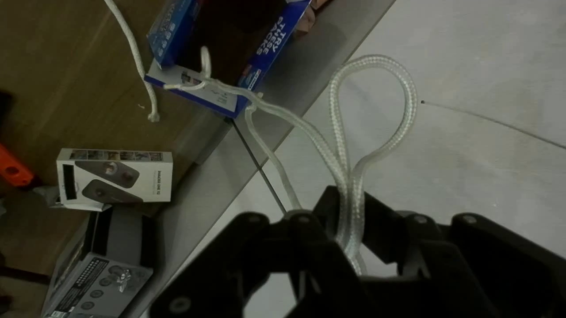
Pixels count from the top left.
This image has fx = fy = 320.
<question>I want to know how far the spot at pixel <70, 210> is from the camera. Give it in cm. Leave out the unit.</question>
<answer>79.5</answer>
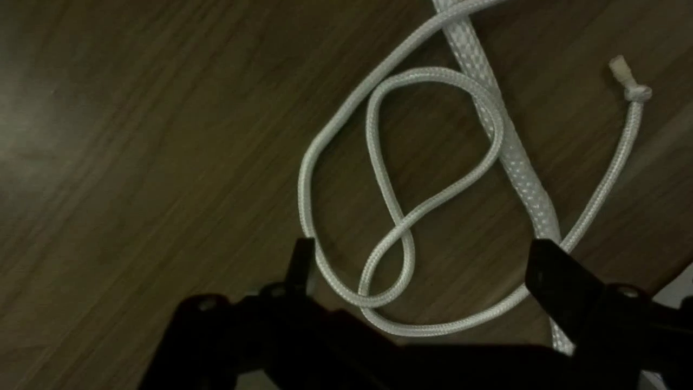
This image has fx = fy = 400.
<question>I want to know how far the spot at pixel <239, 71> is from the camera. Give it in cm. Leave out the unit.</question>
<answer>19.9</answer>
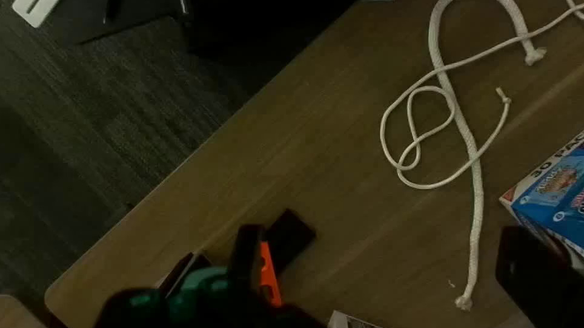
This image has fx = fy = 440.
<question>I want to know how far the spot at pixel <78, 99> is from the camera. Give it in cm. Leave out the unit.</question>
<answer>139.9</answer>
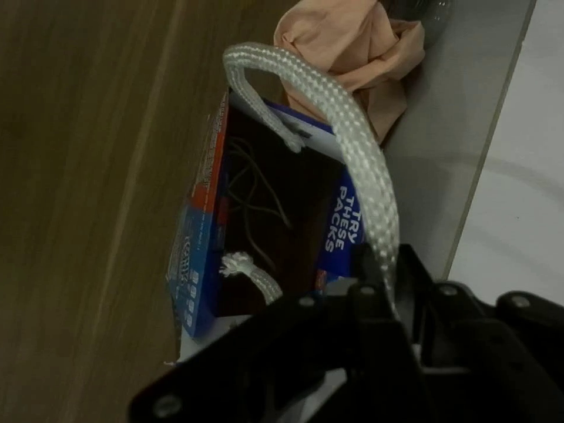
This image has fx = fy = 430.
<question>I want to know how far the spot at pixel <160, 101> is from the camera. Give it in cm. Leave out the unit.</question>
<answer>59.3</answer>
